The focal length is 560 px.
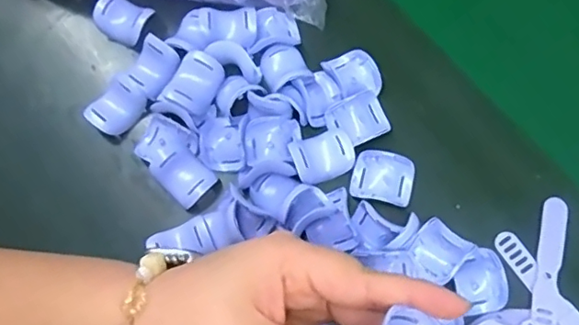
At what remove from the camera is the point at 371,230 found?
34.8 cm

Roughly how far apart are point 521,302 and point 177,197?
217 millimetres

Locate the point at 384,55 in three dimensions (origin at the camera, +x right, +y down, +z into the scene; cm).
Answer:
(6.4, -7.2, 37.8)

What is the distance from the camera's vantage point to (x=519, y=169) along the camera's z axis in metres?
0.355

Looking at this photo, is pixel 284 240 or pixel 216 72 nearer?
pixel 284 240

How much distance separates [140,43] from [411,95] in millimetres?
191

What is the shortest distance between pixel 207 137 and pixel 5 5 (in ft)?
0.670

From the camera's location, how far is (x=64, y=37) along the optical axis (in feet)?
1.345

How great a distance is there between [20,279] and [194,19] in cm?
20.1

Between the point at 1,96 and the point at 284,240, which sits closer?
the point at 284,240

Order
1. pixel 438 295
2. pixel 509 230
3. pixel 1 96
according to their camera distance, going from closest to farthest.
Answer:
pixel 438 295, pixel 509 230, pixel 1 96

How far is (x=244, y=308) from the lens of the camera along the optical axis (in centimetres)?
24.0

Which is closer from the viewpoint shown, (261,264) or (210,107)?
(261,264)

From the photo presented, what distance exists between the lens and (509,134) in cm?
36.4

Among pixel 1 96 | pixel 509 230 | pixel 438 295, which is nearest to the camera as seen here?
pixel 438 295

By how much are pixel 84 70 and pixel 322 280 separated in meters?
0.257

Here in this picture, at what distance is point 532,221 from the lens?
1.130 feet

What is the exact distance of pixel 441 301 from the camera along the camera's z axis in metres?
0.234

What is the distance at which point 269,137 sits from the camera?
360mm

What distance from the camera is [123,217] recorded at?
369 mm

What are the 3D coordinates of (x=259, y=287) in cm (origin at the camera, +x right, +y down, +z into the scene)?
(-1.3, 5.4, 24.1)

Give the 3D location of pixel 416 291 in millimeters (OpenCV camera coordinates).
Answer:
(53, 54, 235)

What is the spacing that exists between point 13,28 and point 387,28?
279 mm
